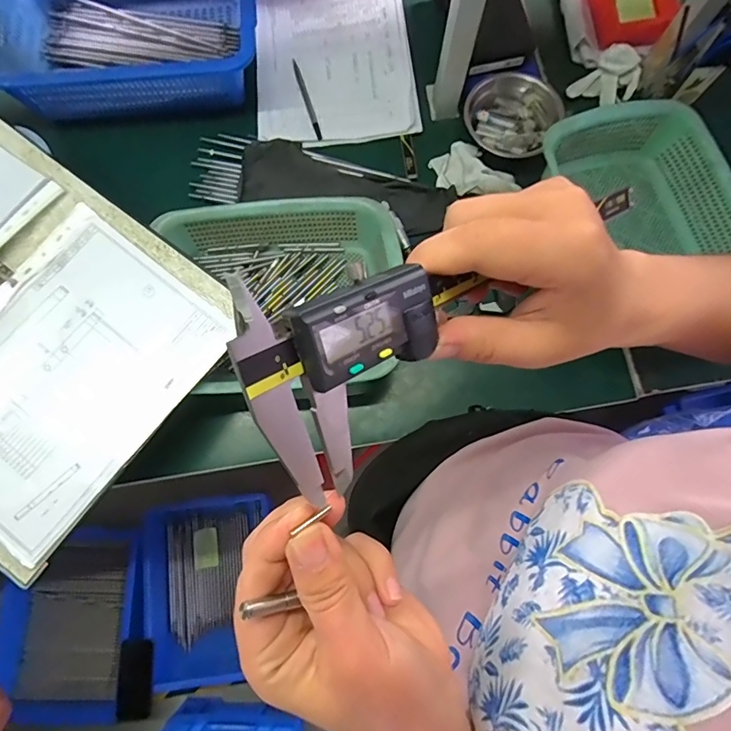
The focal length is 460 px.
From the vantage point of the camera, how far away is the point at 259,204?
21.10 inches

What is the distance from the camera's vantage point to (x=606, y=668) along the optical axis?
0.193 metres

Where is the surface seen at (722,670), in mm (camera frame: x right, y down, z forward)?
(129, 110, 167)

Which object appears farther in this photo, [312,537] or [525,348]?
[525,348]

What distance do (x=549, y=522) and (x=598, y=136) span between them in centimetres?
53.6

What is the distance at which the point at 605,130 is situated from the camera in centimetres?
58.2

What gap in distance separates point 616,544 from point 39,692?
1.412m

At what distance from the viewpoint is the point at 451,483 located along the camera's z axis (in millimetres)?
424

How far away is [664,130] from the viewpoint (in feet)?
1.920

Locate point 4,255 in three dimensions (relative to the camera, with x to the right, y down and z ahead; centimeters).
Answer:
(-39.2, -12.0, 50.3)

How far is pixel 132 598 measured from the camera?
44.49 inches

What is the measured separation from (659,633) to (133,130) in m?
0.801

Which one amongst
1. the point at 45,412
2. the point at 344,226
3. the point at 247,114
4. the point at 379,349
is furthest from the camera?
the point at 247,114

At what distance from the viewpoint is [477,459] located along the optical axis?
1.385ft

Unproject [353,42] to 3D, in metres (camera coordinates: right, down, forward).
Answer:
(-0.017, -0.462, 0.661)

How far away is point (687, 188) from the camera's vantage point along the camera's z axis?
603 mm

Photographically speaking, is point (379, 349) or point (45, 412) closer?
point (379, 349)

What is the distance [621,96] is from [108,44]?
0.712 m

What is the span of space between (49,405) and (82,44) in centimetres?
50.5

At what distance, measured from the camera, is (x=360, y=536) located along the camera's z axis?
210 millimetres

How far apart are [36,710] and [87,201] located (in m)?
1.181

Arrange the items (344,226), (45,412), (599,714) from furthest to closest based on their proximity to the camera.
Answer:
(344,226) → (45,412) → (599,714)

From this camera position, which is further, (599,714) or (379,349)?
(599,714)
